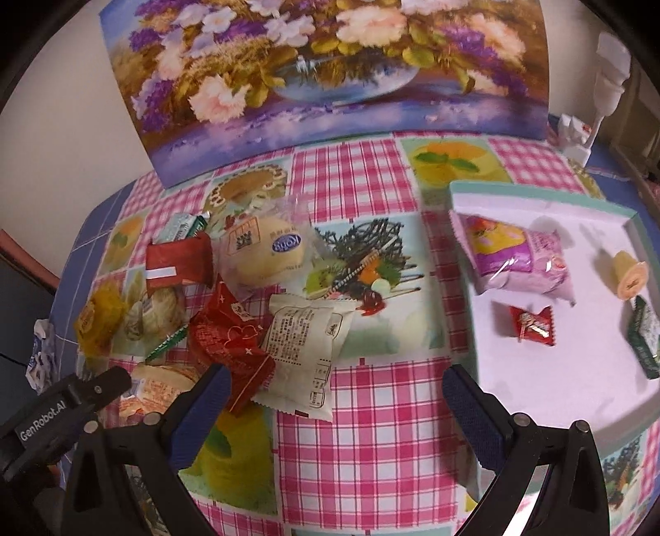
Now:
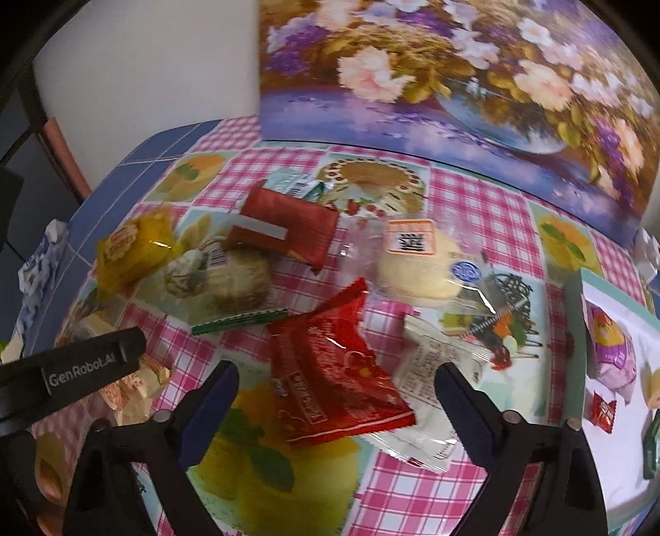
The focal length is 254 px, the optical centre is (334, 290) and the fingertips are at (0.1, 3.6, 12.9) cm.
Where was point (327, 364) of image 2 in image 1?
[208, 350]
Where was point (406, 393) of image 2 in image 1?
[272, 357]
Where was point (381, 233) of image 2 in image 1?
[227, 243]
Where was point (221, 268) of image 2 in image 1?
[150, 311]
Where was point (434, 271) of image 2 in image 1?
[259, 255]
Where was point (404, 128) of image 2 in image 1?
[261, 130]
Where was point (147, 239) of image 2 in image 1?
[103, 308]
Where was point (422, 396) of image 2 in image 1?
[284, 357]
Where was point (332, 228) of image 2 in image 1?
[205, 250]
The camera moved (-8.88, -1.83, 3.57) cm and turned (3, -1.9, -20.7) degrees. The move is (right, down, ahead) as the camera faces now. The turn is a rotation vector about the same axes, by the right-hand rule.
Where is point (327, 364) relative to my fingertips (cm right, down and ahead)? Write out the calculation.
In image 1: (208, 350)
Lens distortion: too large to triangulate
Depth by eye ~ 11.3 cm
Right of the camera = (x - centre x) * depth / focal length = (327 - 334) * 11.3 / 254 = -0.3 cm
Down from the camera = (y - centre y) * depth / focal length = (364 - 290) * 11.3 / 254 = 3.3 cm
Offset = (right, down, depth) - fingertips = (-0.3, 3.3, 11.3) - (0.1, 3.6, 12.9) = (-0.4, -0.3, -1.6) cm
Is that point where the fingertips would close? yes
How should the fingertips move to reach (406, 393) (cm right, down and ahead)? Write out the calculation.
In image 1: (272, 357)
Lens distortion: too large to triangulate
Depth by eye ~ 12.2 cm
Right of the camera ~ 3.8 cm
Down from the camera ~ 5.4 cm
Offset = (right, down, depth) - fingertips = (3.8, 5.4, 12.2) - (0.1, 3.6, 12.9) = (3.7, 1.8, -0.7) cm
Is that point where the fingertips would close? maybe
